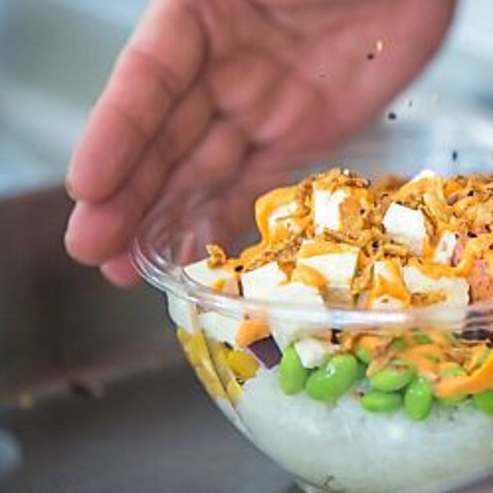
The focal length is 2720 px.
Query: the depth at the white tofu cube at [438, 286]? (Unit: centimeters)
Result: 77.0
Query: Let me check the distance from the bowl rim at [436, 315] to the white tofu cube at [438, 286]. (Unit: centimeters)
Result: 2.0
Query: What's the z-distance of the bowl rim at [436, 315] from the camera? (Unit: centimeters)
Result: 75.2
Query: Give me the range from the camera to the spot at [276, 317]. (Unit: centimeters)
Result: 76.1
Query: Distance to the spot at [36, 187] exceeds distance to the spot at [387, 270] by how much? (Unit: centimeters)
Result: 17.1
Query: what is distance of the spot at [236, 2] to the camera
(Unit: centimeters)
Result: 93.9
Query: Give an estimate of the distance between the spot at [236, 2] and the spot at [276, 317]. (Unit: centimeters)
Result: 20.5
